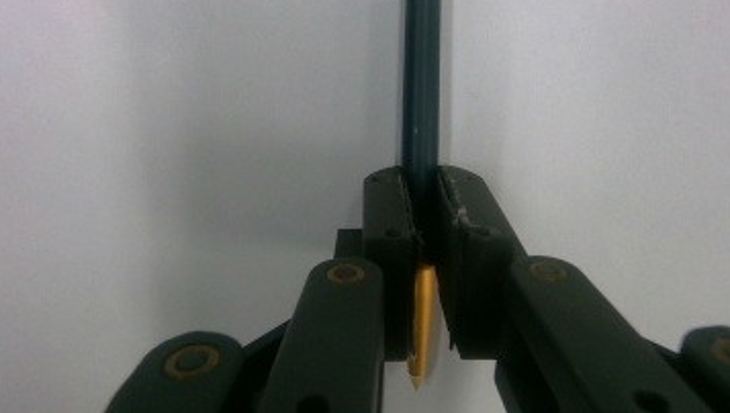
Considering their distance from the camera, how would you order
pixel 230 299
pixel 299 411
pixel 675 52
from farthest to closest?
pixel 230 299, pixel 675 52, pixel 299 411

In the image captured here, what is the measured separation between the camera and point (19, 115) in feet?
0.350

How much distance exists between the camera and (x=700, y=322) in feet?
0.363

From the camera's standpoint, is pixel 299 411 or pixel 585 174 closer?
pixel 299 411

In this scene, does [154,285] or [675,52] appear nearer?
[675,52]

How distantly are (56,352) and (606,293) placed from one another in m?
0.146

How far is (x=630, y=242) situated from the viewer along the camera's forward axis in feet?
0.349

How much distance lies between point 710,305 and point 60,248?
0.167 m

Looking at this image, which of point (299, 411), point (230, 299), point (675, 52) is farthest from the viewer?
point (230, 299)

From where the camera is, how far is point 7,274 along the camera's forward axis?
117 mm

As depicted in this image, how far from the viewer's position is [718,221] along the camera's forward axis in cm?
10.4

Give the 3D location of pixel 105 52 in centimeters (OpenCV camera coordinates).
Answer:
(-5.7, -3.4, 10.2)

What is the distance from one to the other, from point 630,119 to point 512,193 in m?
0.031

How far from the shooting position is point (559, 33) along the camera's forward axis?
0.314 ft

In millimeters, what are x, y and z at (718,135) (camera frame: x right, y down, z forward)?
(82, -16, 99)

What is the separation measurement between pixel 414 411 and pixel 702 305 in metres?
0.081

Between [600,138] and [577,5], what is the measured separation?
0.097 ft

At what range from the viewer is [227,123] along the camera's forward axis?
10.5cm

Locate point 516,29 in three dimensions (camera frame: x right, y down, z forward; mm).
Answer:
(33, -39, 96)

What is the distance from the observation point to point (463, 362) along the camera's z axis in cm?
11.7

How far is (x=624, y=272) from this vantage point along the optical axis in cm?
10.8

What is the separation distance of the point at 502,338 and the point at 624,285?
0.176 feet
